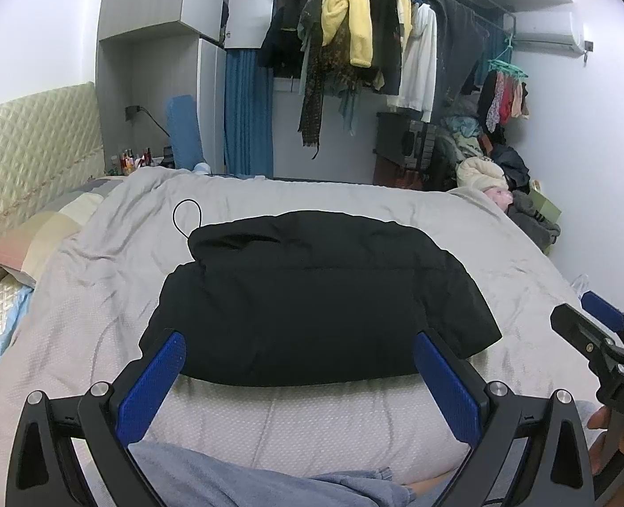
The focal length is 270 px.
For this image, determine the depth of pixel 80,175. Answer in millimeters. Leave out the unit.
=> 826
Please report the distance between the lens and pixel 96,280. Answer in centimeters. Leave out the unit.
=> 44.6
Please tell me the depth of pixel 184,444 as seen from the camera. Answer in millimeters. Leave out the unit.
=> 274
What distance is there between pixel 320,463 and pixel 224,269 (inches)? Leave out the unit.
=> 12.0
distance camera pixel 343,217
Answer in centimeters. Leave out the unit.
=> 47.1
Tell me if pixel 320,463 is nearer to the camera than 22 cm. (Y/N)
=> N
